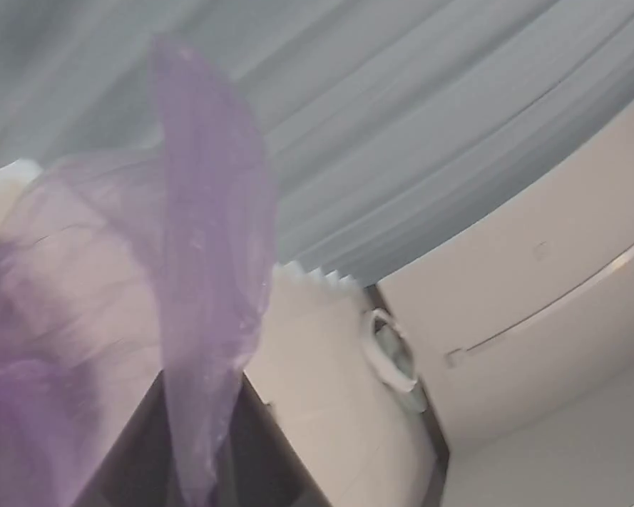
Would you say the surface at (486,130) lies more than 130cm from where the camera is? No
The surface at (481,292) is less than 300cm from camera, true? Yes
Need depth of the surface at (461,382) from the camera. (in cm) Somewhere near 201.4cm.
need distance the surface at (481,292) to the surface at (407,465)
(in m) Estimated: 0.921m.
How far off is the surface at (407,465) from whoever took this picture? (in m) I'd estimate 1.588m.
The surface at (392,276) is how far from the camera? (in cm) About 213.2cm from the camera.
